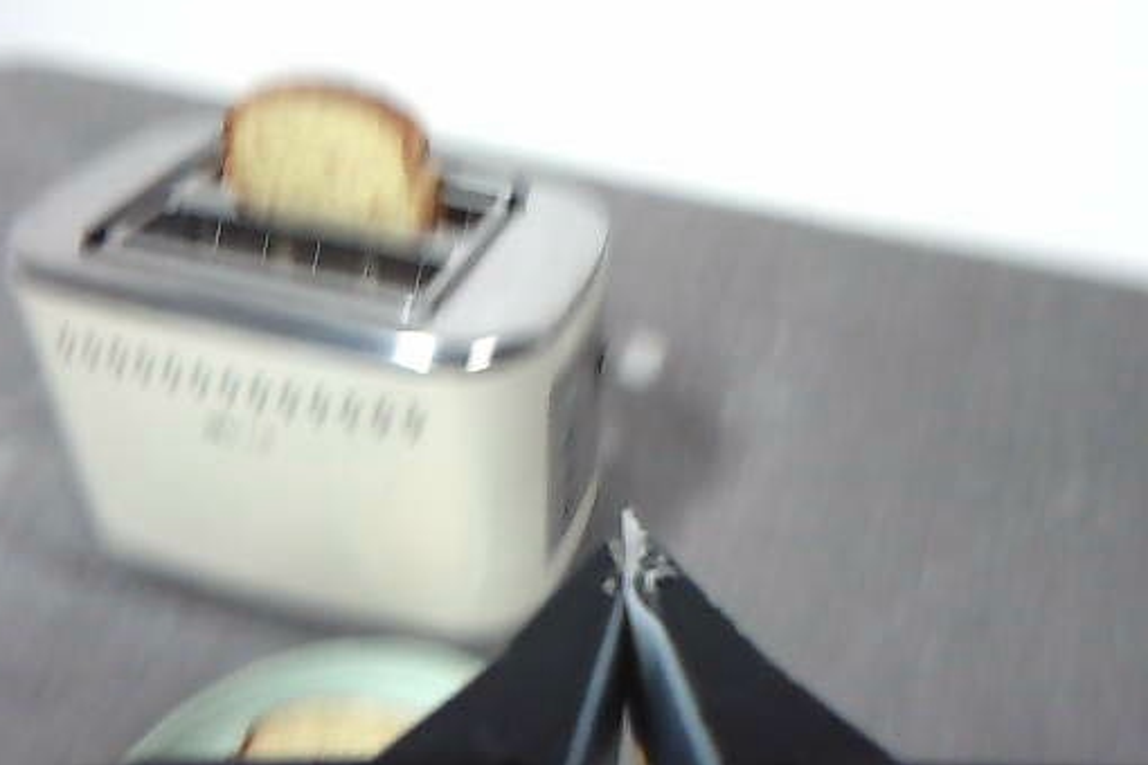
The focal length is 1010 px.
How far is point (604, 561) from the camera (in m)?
0.122
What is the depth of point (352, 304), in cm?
40.2
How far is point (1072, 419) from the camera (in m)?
0.658
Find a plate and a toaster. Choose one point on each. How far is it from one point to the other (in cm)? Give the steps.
Plate: at (208, 721), depth ~ 43.1 cm
Toaster: at (320, 397), depth ~ 40.1 cm
Difference in the image plane ~ 14.9 cm
Depth difference = 43.1 - 40.1 = 3.0 cm
Straight-line distance = sqrt(difference in the image plane**2 + depth difference**2) = sqrt(14.9**2 + 3.0**2) = 15.2 cm
